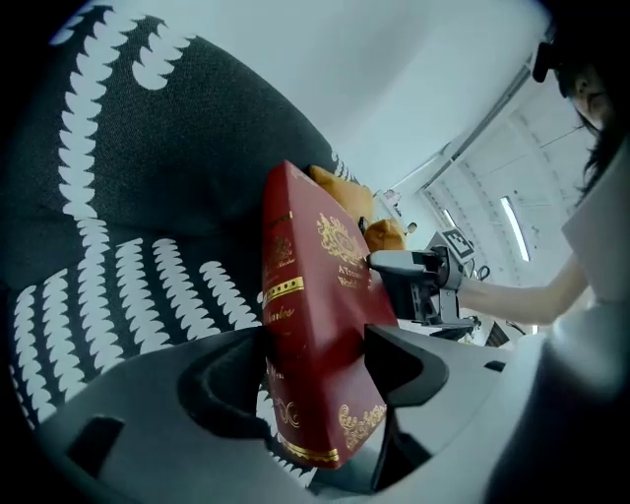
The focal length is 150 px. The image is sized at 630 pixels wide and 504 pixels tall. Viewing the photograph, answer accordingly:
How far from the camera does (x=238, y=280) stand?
261 millimetres

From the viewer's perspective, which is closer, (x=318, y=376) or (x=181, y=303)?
(x=318, y=376)

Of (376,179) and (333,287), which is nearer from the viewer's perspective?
(333,287)

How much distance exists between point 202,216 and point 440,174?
4471 millimetres

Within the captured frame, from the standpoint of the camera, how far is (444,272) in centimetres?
17.3

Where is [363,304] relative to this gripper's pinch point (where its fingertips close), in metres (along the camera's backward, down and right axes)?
(-0.005, -0.014, 0.033)

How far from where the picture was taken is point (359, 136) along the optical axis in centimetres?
42.0

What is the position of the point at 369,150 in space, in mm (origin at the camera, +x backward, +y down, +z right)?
(-538, -461, 243)

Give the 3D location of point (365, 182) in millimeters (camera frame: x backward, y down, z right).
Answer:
(-865, -476, 335)

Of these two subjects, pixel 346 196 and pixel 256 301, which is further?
pixel 346 196

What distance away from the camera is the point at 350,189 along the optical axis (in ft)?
1.457

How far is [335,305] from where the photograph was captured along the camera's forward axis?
0.094 metres

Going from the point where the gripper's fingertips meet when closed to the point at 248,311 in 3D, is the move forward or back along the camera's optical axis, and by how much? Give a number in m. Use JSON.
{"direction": "forward", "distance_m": 0.129}

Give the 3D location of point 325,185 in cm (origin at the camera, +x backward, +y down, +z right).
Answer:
(-36.4, -18.5, 3.1)

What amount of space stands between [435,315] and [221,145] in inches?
15.36

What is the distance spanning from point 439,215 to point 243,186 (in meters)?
5.308

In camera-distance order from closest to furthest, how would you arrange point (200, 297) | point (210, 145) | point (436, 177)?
point (210, 145), point (200, 297), point (436, 177)

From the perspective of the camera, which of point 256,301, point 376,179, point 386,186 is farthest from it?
point 386,186

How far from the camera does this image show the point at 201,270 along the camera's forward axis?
8.63 inches

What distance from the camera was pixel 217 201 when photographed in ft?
0.752

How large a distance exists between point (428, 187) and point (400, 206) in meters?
1.143

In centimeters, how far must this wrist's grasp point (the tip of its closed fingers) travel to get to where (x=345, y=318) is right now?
2.4

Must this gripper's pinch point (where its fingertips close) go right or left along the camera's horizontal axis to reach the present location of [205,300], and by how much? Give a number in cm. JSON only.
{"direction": "left", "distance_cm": 17.6}

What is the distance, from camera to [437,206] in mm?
3593

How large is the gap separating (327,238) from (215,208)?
0.779 feet

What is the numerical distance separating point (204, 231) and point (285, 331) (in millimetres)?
283

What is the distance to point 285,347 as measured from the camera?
72mm
